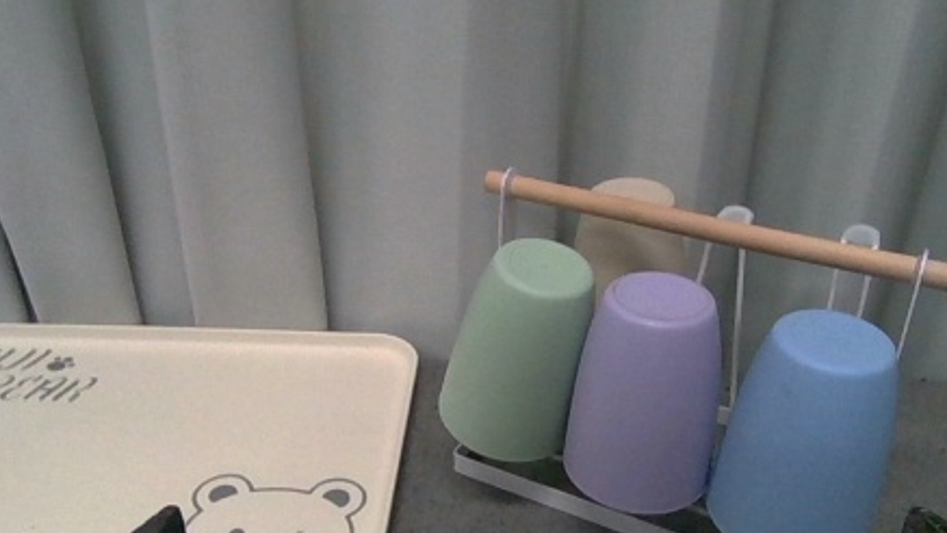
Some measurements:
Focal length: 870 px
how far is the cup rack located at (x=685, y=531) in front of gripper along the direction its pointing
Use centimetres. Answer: 28.2
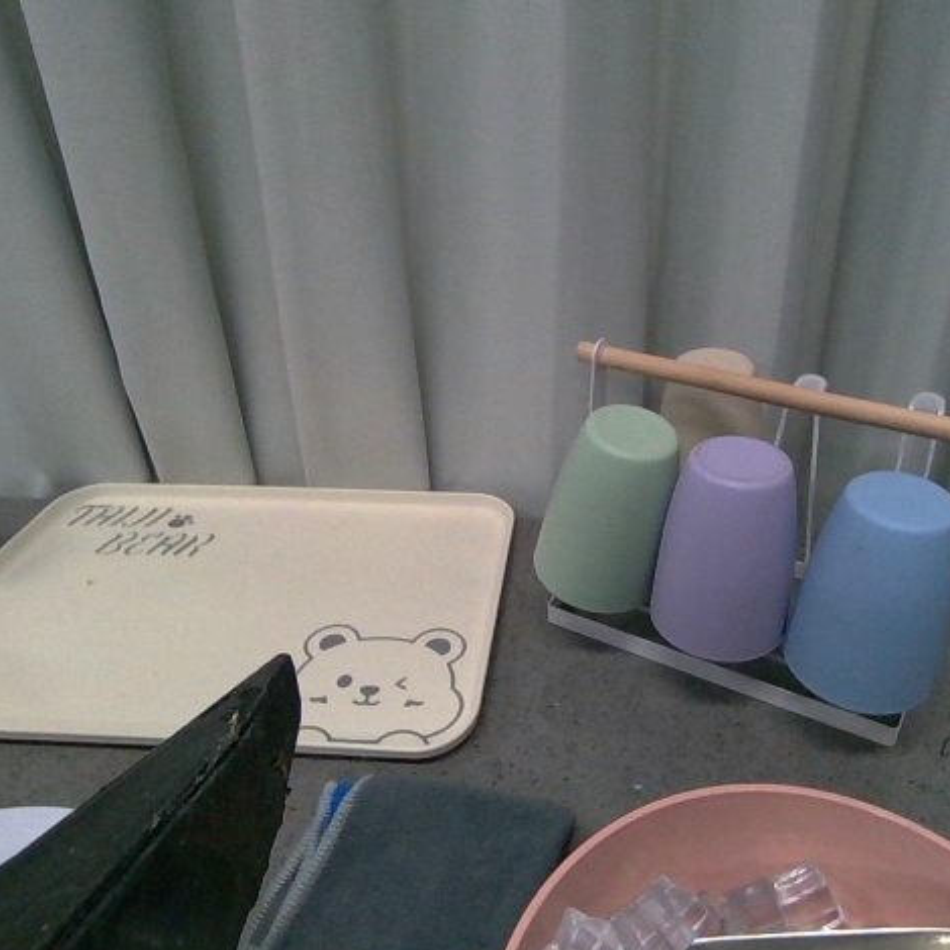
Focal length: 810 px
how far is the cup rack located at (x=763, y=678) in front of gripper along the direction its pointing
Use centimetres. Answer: 28.4
